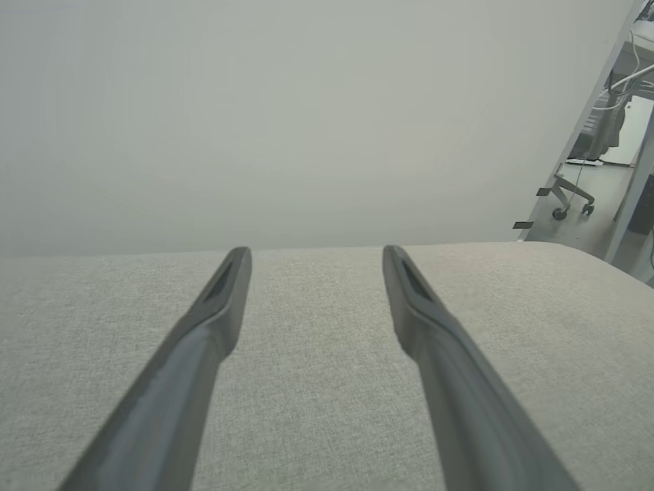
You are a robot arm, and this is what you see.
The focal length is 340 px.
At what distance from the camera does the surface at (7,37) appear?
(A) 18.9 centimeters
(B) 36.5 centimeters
(B) 36.5 centimeters
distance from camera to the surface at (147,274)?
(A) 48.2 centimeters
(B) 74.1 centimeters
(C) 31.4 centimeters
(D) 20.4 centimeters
(C) 31.4 centimeters
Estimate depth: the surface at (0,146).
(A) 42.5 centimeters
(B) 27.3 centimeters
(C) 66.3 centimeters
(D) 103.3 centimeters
(A) 42.5 centimeters
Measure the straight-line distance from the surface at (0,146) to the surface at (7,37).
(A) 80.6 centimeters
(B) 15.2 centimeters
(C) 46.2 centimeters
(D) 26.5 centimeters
(B) 15.2 centimeters
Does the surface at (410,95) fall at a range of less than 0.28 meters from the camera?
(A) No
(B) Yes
(A) No
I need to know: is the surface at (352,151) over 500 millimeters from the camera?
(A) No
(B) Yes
(B) Yes
